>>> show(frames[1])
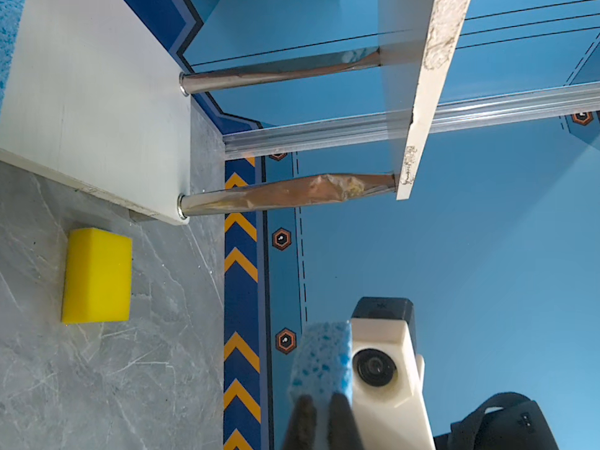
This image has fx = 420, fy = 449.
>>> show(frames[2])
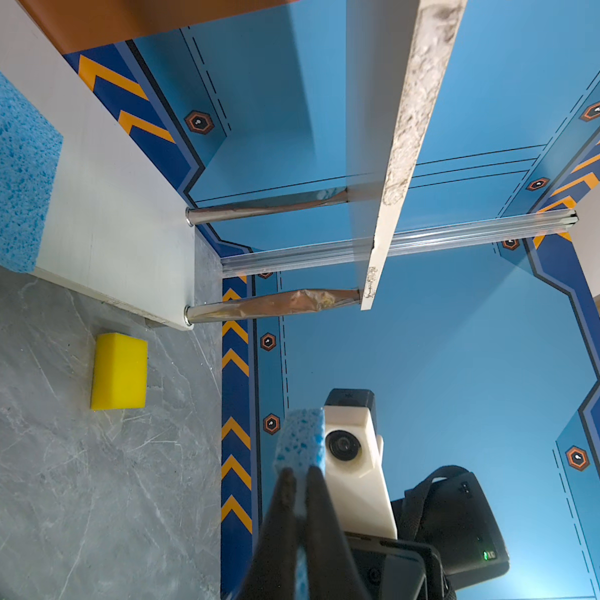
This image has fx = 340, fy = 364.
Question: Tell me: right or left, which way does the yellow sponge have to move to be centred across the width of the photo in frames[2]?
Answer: right

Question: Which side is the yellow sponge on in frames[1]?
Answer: left

